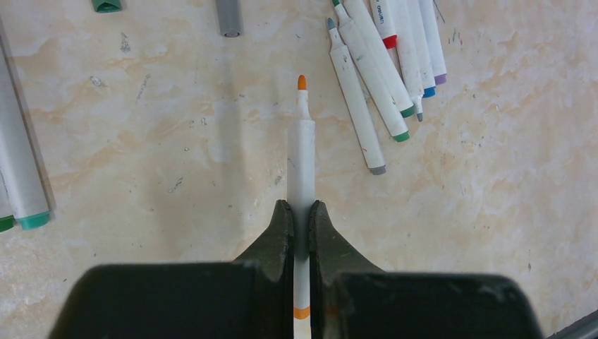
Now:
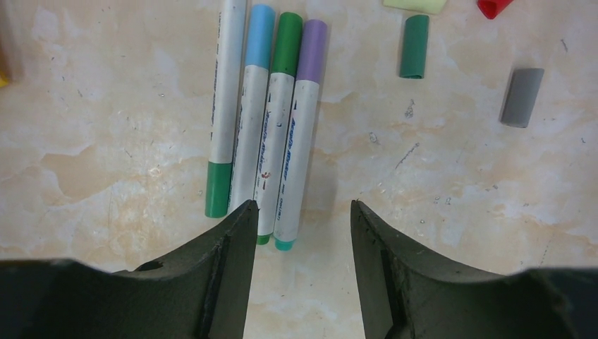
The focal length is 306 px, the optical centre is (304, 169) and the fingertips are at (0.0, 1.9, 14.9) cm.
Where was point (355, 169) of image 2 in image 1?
[90, 118]
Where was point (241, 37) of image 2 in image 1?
out of view
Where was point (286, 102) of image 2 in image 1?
out of view
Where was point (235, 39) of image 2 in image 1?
out of view
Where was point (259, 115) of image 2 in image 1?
out of view
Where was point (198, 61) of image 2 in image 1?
out of view
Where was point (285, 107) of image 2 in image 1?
out of view
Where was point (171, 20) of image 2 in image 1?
out of view
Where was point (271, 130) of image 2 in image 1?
out of view
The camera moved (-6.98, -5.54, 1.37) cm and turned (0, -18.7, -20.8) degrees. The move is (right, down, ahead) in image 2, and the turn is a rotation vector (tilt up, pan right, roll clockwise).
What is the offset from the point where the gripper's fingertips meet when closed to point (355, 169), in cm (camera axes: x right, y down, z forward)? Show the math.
Same point in image 1: (90, 118)
Lens distortion: small
Corrected for the turn = (90, 118) rotated by (0, 18.7, 20.8) degrees = (239, 79)
Shift in x = 239 - 355 = -116 px
Pixels from centre = 239 - 304 = -65 px
Depth = (focal length × move right - pixels from centre × move ahead) / shift = (306 × (-6.98) - (-65) × 1.37) / (-116) = (-2135.88 - (-89.05)) / (-116) = -2046.83 / (-116) = 17.6 cm
Right of the camera = (x - centre x) × depth / focal length = (355 - 304) × 17.6 / 306 = 2.9 cm
Down from the camera = (y - centre y) × depth / focal length = (169 - 169) × 17.6 / 306 = 0.0 cm
Offset = (right, down, depth) - fingertips = (2.9, 0.0, 17.6) - (0.0, 1.9, 14.9) = (2.9, -1.9, 2.7) cm
Between the fingers? no
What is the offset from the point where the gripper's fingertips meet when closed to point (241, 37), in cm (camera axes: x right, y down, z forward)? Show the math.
Same point in image 1: out of view, so can't triangulate
Depth by eye ≈ 15.5 cm
Right of the camera = (x - centre x) × depth / focal length = (241 - 304) × 15.5 / 306 = -3.2 cm
Down from the camera = (y - centre y) × depth / focal length = (37 - 169) × 15.5 / 306 = -6.7 cm
Offset = (right, down, depth) - fingertips = (-3.2, -6.7, 15.5) - (0.0, 1.9, 14.9) = (-3.2, -8.6, 0.6) cm
Between the fingers? no
